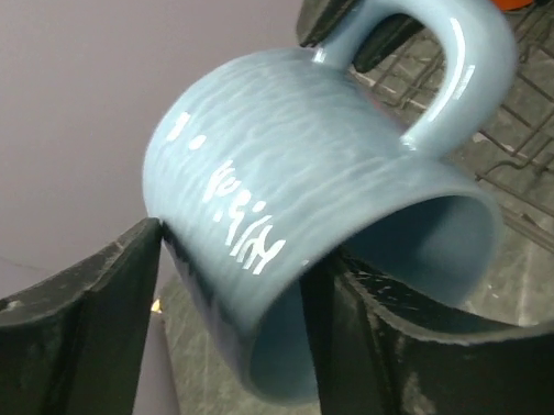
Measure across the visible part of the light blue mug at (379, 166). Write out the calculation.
True size: about 10.3 cm
Opposite edges: (184, 281), (504, 93)
Apparent size = sqrt((504 - 184)^2 + (281 - 93)^2) = 371 px
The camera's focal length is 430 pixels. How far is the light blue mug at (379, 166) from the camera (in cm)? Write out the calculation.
Depth = focal length * true size / apparent size = 430 * 10.3 / 371 = 11.9 cm
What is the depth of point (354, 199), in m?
0.105
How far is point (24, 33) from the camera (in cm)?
52.7
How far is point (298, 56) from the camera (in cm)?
15.2
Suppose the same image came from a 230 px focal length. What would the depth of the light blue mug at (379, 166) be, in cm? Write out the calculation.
Depth = focal length * true size / apparent size = 230 * 10.3 / 371 = 6.4 cm
